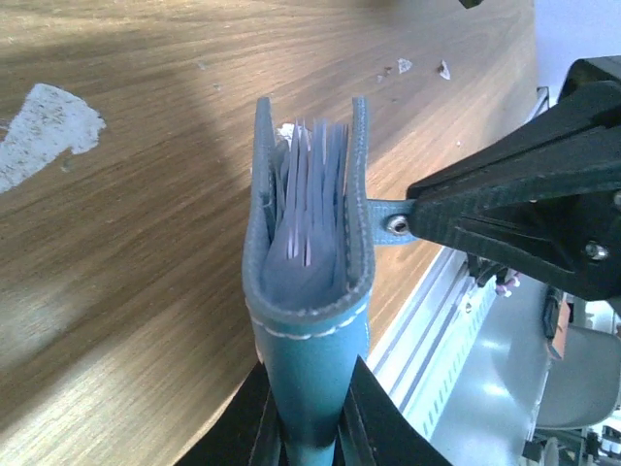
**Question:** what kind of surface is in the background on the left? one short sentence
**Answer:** It's a brown wood-grain surface with a few pale worn patches.

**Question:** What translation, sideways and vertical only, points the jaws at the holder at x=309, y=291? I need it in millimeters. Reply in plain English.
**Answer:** 1 mm left and 36 mm up to line up with the holder at x=309, y=291.

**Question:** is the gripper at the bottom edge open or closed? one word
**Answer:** Closed

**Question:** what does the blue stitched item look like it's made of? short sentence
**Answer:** It looks like leather or imitation leather.

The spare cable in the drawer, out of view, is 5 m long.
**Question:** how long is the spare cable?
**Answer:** 5 m long

